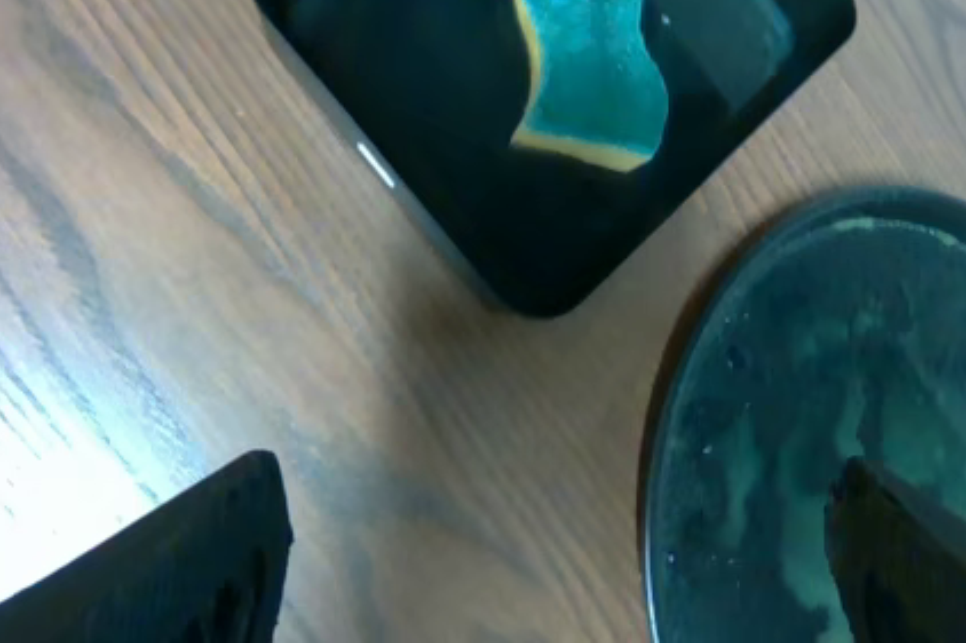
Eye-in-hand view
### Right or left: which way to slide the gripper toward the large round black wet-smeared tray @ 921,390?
Right, judging by the image.

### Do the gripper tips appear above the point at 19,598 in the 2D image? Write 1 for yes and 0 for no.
1.

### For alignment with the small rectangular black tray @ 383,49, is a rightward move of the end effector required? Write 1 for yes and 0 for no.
0

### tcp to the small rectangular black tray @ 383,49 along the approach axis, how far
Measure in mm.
Around 262 mm to go.

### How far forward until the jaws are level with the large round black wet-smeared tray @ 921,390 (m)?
Something like 0.262 m.

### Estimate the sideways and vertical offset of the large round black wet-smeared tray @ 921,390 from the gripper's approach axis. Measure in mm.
Move 202 mm right and 188 mm down.

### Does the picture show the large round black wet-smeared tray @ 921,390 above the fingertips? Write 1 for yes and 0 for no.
1.

